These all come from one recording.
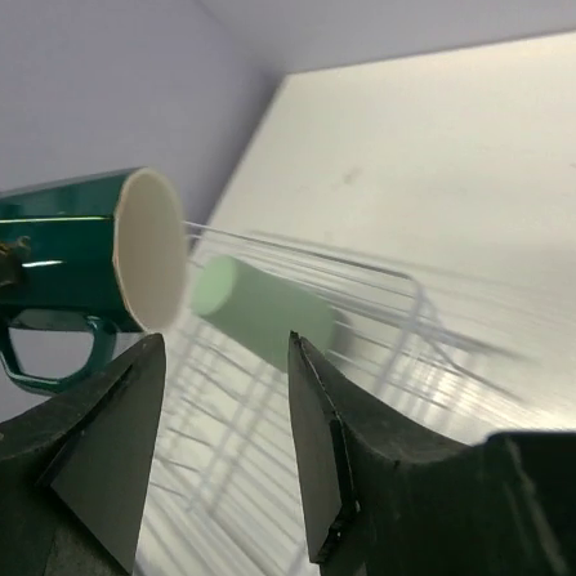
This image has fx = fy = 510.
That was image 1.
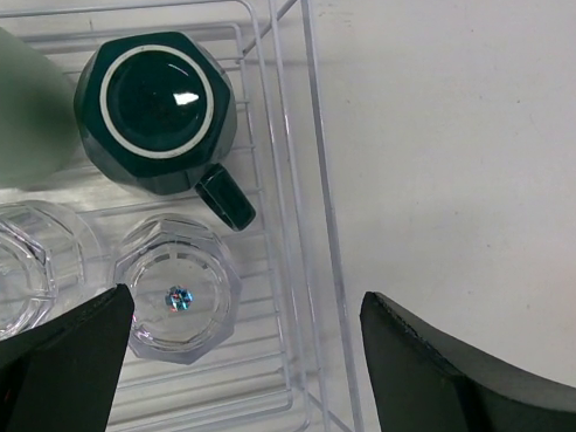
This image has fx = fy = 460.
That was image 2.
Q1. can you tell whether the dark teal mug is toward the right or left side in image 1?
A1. left

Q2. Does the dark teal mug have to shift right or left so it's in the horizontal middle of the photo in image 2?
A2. right

